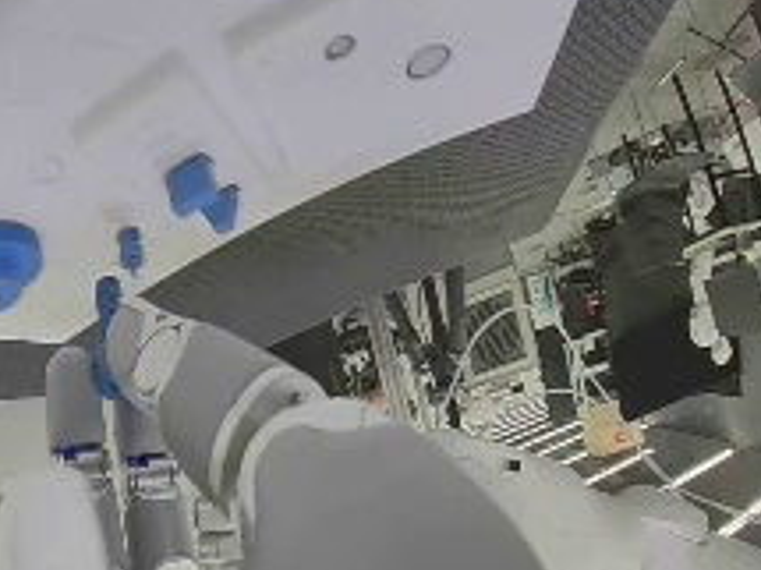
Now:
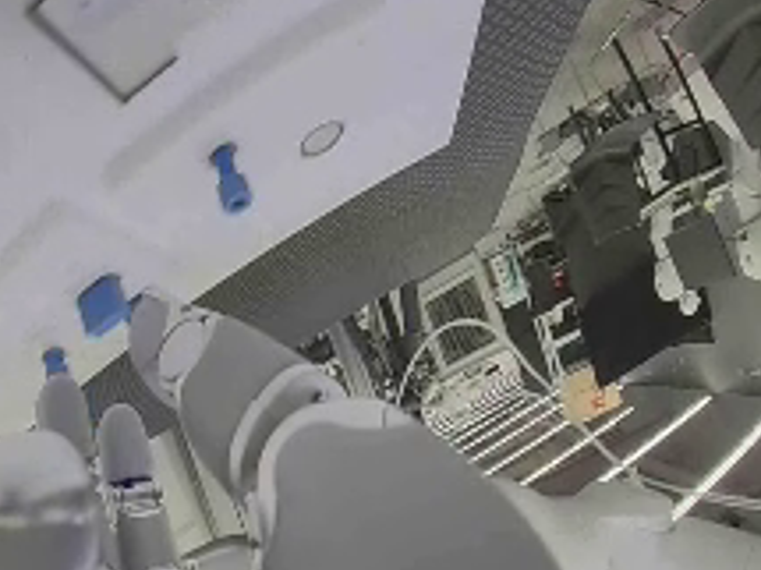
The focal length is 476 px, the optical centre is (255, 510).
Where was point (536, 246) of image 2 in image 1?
[574, 271]
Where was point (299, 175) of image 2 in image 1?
[400, 96]
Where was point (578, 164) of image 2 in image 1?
[626, 194]
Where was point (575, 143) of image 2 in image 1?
[625, 172]
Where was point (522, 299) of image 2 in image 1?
[553, 324]
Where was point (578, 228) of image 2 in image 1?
[619, 259]
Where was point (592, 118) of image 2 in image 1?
[645, 150]
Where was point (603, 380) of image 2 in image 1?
[628, 416]
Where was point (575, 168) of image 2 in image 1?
[622, 197]
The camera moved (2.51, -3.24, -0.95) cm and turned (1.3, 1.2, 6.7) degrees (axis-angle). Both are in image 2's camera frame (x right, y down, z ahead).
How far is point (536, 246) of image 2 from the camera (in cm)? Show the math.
Match in image 1: (574, 271)
Lens distortion: too large to triangulate
Depth ≈ 290.9 cm
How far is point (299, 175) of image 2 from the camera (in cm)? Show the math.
Match in image 1: (400, 96)
Lens distortion: too large to triangulate
Depth ≈ 20.6 cm
